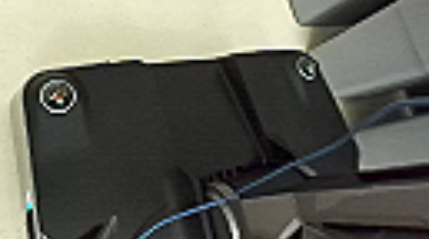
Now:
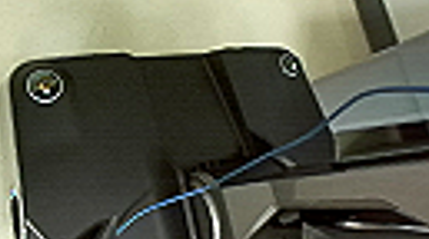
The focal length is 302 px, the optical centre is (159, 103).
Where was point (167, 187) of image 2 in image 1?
[183, 199]
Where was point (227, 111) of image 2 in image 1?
[243, 117]
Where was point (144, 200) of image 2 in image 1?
[159, 213]
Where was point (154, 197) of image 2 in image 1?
[169, 210]
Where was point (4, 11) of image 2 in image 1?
[17, 22]
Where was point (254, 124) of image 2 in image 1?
[272, 130]
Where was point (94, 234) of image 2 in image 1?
on the gripper
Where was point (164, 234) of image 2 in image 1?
out of view
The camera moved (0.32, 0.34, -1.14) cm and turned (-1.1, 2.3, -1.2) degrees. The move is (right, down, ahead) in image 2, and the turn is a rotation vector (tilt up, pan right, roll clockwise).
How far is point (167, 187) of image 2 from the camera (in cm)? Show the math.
Match in image 1: (183, 199)
Lens distortion: small
Without the rotation = (183, 199) rotated by (1.1, -2.3, 1.2) degrees = (169, 193)
Shift in y = 193 - 187 = 6 px, too small to triangulate
Estimated depth ≈ 47.2 cm
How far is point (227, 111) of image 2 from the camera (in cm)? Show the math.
Match in image 1: (243, 117)
Lens distortion: small
Without the rotation = (243, 117) rotated by (1.1, -2.3, 1.2) degrees = (230, 113)
Shift in x = 230 - 227 = 3 px, too small to triangulate
Estimated depth ≈ 62.5 cm
